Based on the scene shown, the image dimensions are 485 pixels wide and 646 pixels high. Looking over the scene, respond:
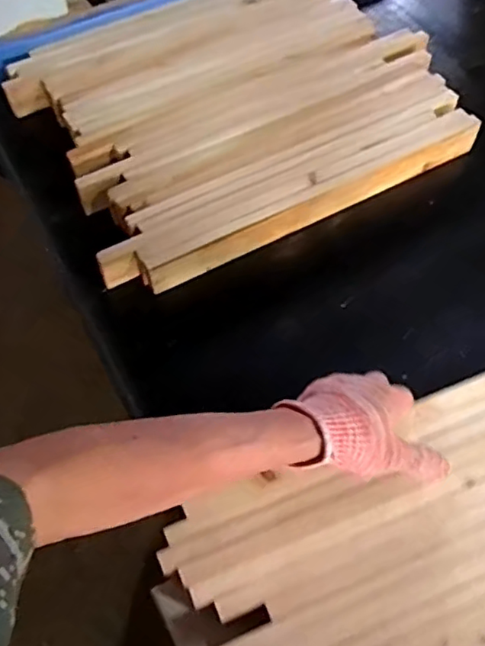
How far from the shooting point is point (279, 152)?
31.88 inches

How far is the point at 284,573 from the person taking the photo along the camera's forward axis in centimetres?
49.6

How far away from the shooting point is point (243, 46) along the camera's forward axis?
0.937 metres

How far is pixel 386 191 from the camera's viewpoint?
820mm

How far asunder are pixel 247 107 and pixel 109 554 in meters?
0.964

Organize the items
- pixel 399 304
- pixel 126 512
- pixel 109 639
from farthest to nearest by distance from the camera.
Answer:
pixel 109 639 > pixel 399 304 > pixel 126 512

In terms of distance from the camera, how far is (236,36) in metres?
0.951

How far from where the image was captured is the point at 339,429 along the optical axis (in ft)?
1.554

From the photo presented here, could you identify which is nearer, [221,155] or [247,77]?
[221,155]

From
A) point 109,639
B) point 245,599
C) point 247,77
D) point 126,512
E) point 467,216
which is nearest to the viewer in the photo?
point 126,512

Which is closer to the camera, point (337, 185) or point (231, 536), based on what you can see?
point (231, 536)

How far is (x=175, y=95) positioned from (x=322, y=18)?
0.940ft

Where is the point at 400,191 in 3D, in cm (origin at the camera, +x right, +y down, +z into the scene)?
(21.8, -17.9, 82.5)

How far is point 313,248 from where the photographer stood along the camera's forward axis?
2.527 ft

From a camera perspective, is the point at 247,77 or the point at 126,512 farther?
the point at 247,77

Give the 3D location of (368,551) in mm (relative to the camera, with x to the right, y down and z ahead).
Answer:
(112, 203, 503)

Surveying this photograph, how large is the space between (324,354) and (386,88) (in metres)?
0.438

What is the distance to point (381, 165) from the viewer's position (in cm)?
79.3

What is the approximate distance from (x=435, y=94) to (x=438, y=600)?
0.681m

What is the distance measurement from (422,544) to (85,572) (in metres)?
0.972

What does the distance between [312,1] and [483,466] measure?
80.6 centimetres

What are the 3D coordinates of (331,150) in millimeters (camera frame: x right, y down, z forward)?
(118, -227, 804)

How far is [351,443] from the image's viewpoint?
0.479 m
